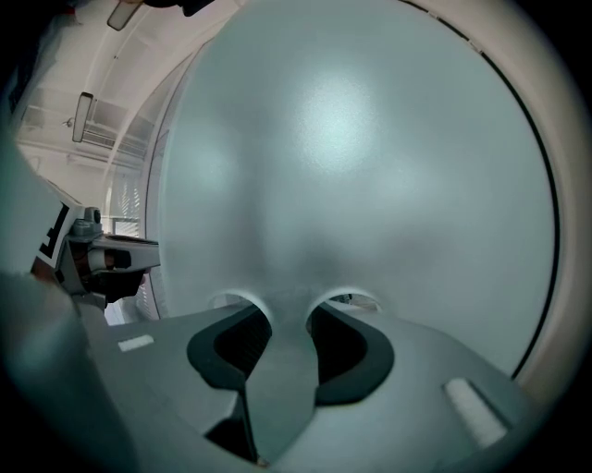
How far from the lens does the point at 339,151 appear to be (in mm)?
87

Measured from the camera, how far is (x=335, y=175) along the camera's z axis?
9.0 cm

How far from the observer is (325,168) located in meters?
0.090

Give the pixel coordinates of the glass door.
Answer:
(351, 167)

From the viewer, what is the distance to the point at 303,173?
0.298ft

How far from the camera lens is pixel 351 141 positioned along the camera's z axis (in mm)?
86
